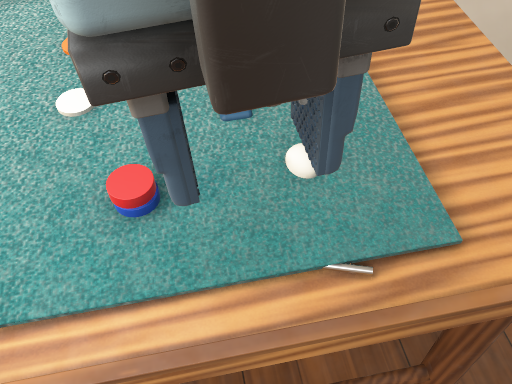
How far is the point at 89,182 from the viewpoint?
0.65 m

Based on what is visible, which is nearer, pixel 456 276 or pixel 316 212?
pixel 456 276

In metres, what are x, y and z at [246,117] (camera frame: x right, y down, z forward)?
(-0.014, -0.112, 0.730)

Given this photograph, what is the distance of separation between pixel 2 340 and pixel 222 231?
0.882ft

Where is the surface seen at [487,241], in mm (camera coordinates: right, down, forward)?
(284, 61, 596)

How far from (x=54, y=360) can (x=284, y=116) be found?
1.463 ft

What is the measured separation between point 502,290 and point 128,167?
469 millimetres

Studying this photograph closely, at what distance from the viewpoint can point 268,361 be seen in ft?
1.78

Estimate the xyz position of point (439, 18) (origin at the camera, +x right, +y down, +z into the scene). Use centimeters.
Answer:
(34.7, -32.8, 91.7)

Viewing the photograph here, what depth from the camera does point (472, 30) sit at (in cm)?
89.0

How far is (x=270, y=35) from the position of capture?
0.340 ft

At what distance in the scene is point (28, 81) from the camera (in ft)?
2.62

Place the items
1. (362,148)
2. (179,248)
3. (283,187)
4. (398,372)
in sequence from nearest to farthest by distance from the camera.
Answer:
(179,248)
(283,187)
(362,148)
(398,372)

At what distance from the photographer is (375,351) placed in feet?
4.14

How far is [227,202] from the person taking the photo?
24.72 inches

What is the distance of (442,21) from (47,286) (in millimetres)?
810

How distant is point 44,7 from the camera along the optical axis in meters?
0.95

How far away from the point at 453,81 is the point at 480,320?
404 mm

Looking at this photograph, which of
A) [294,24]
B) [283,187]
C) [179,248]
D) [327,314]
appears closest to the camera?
[294,24]

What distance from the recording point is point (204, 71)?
0.12 metres

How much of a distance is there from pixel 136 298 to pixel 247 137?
28.3 cm

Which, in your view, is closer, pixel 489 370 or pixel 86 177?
pixel 86 177

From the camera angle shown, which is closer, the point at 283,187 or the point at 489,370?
the point at 283,187
